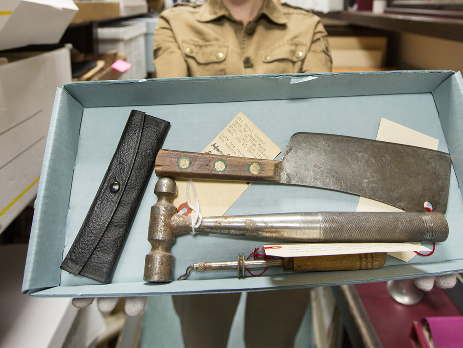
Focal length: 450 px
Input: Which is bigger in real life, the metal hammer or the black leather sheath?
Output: metal hammer
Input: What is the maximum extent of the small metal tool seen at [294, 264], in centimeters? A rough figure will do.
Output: 20
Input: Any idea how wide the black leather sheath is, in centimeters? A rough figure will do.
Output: 4
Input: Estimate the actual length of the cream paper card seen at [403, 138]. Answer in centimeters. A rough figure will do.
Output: 14
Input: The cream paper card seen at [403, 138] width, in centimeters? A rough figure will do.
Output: 7
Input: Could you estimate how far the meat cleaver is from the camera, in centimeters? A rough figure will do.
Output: 48
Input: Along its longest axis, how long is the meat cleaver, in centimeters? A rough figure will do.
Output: 31
